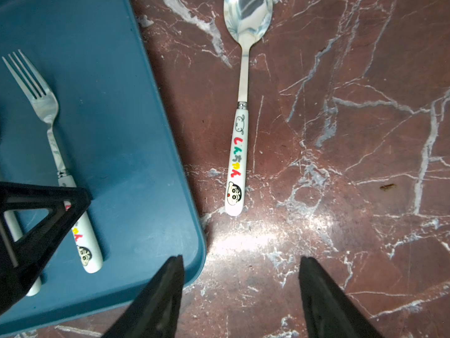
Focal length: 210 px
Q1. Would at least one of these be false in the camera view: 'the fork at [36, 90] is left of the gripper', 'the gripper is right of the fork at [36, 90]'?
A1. no

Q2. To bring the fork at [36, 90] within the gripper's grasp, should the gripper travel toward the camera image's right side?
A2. no

